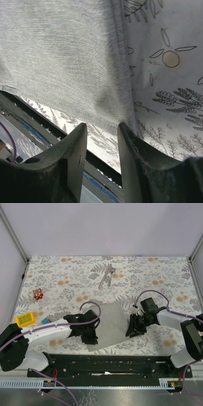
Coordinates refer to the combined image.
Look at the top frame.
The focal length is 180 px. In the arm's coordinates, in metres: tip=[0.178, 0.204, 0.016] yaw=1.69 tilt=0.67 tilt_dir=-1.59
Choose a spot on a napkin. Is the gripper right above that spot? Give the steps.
Napkin: pixel (62, 63)
Where the gripper would land: (111, 116)
Error right in the picture ≈ -0.052 m
Error up in the picture ≈ 0.032 m
Picture right, in the arm's axes = (cos(yaw), sin(yaw)) = (cos(1.69), sin(1.69)) = (-0.119, 0.993)
Picture up, in the arm's axes = (-sin(yaw), cos(yaw)) = (-0.993, -0.119)
Move = error right * picture right + error up * picture up = -0.052 * (-0.119, 0.993) + 0.032 * (-0.993, -0.119) = (-0.026, -0.055) m
Goal = tip + move = (0.178, 0.204) + (-0.026, -0.055) = (0.152, 0.149) m
Distance to move = sqrt((-0.026)^2 + (-0.055)^2) = 0.061 m
Lined up (within 0.02 m)? 0.061 >= 0.02, so no
